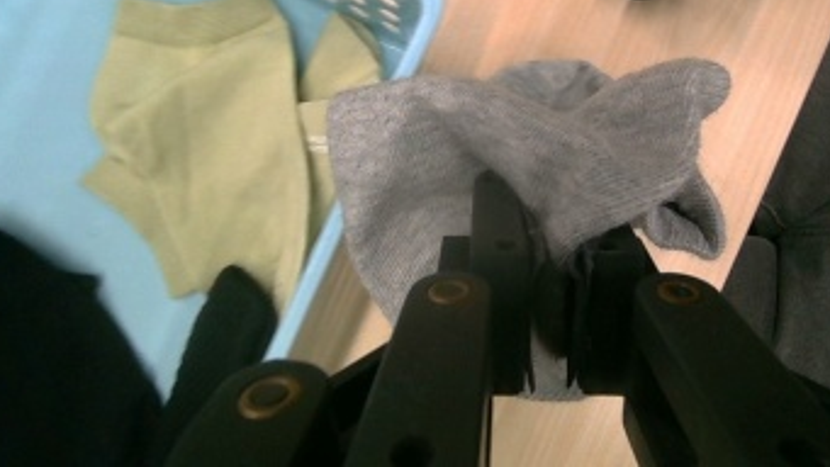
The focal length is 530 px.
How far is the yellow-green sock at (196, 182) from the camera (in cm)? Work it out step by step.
True size ≈ 12.9 cm
Edges: (191, 290), (206, 1)
Size in pixels = √((206 - 191)² + (290 - 1)²) = 289 px
Distance from the camera = focal length × true size / size in pixels = 530 × 12.9 / 289 = 23.7 cm
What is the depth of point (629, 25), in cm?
26.9
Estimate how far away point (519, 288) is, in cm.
7.7
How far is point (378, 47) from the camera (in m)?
0.24
